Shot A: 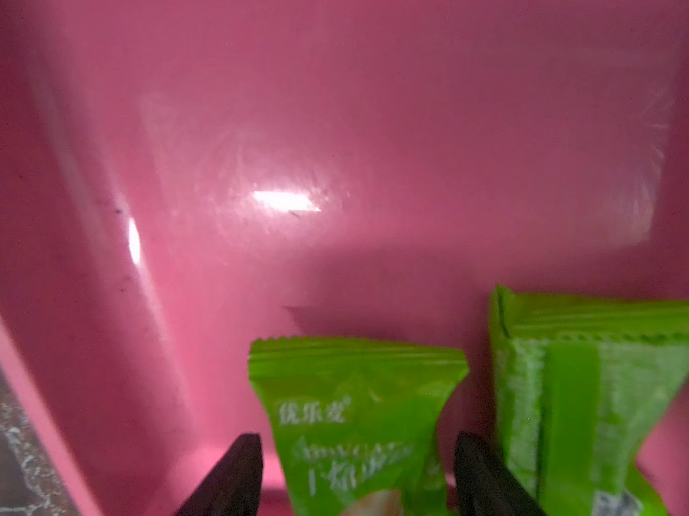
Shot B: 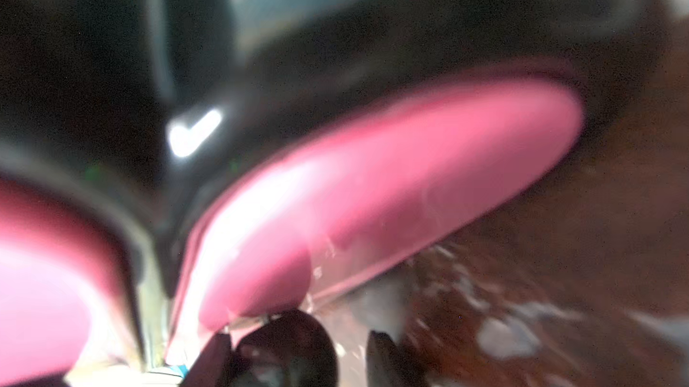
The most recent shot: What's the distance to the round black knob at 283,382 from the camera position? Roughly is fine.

8cm

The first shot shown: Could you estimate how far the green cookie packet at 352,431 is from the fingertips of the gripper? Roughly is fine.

2cm

